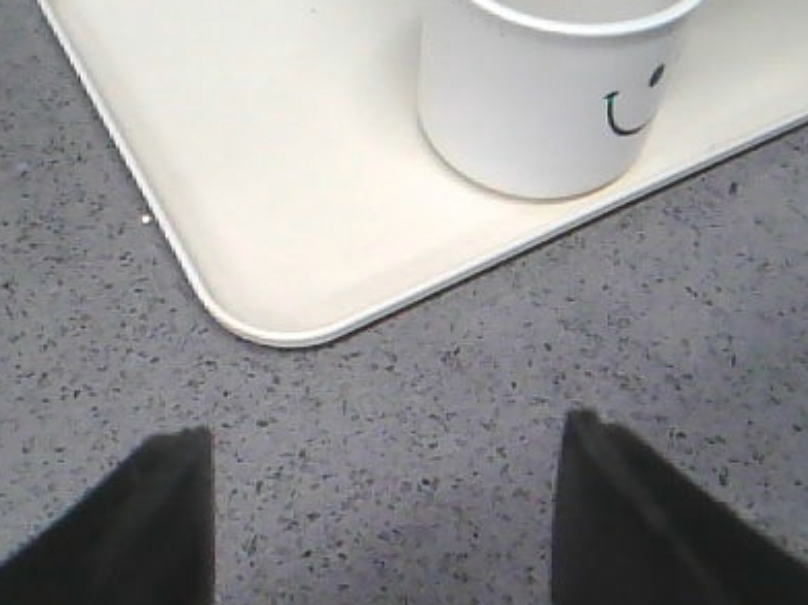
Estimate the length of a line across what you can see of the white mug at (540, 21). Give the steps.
True size: about 7.9 cm
Edges: (422, 19), (678, 25)
Apparent size = sqrt((678 - 422)^2 + (25 - 19)^2) = 256 px
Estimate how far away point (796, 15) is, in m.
0.428
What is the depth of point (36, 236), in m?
0.352
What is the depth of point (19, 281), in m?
0.340
